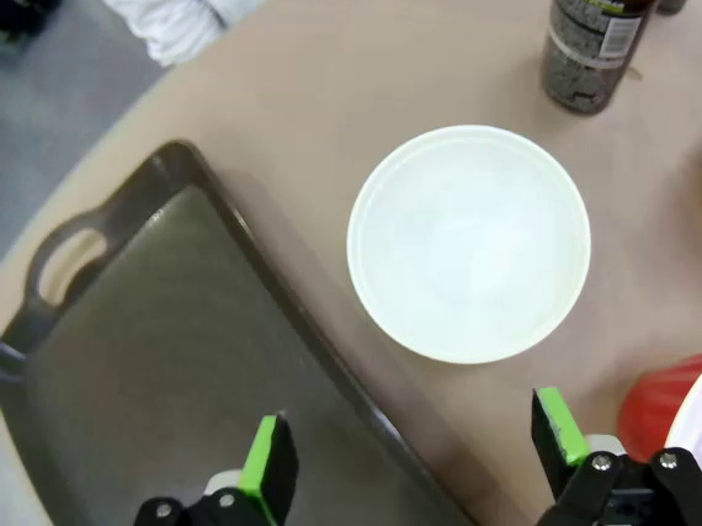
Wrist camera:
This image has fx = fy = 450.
Side to side, the width of the white bowl at (469,237) is about 110 millimeters.
Measured from the camera, the tray at (141,383) is 256 millimeters away.
As far as I can tell, the white bowl at (469,237) is 238 millimeters from the camera.
